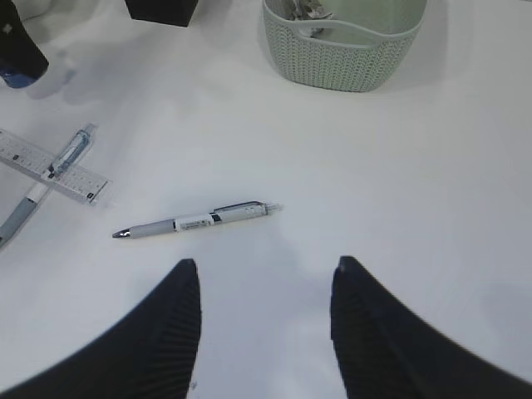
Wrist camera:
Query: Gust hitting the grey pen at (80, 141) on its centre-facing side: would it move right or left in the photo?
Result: Left.
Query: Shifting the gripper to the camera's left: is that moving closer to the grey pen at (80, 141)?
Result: Yes.
